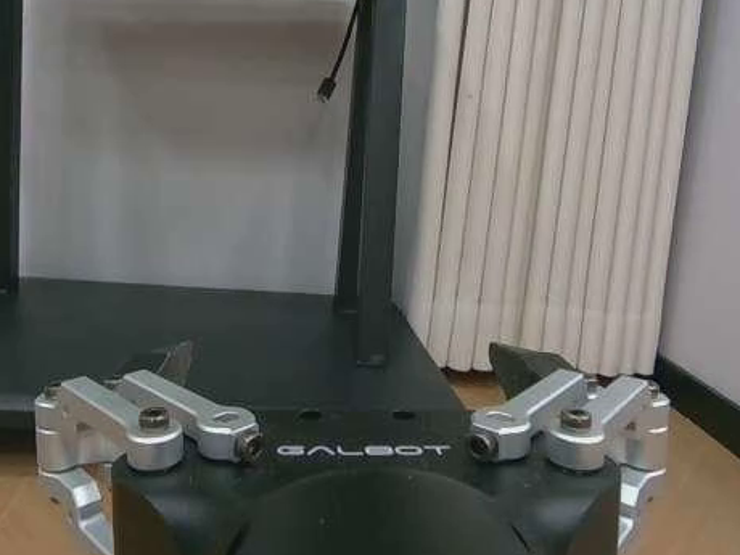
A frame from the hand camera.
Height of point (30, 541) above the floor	0 mm
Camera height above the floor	395 mm
